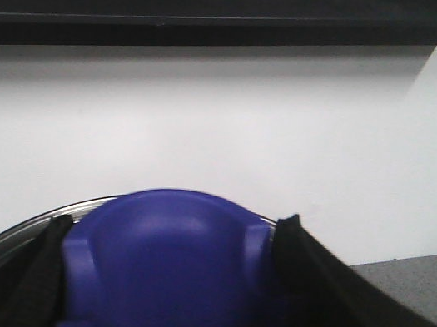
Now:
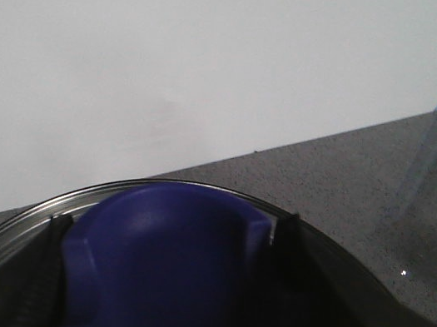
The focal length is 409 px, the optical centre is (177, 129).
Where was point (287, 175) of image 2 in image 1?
[431, 288]
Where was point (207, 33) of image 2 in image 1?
[356, 149]
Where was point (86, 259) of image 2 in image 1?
on the gripper
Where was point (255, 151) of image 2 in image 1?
[394, 259]
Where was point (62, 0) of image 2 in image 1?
[243, 124]
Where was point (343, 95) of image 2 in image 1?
out of view
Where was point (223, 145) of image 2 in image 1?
[363, 250]
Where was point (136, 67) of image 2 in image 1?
[292, 175]
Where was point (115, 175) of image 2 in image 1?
hidden
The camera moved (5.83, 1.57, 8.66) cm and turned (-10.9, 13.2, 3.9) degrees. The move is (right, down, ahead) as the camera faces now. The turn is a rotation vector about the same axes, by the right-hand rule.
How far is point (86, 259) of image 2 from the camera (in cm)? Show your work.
In image 1: it moves with the camera, so can't triangulate
Depth: about 10.0 cm
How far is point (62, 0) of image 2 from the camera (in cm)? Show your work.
In image 1: (243, 124)
Lens distortion: small
Without the rotation = (243, 124) rotated by (10.9, -13.2, -3.9) degrees = (145, 44)
Parallax in x = 145 - 62 = 83 px
Pixels from centre = 145 - 177 = -32 px
Depth = (focal length * move right - pixels from centre * move ahead) / parallax = (409 * 5.83 - (-32) * 8.66) / 83 = (2384.47 - (-277.12)) / 83 = 2661.59 / 83 = 32.1 cm
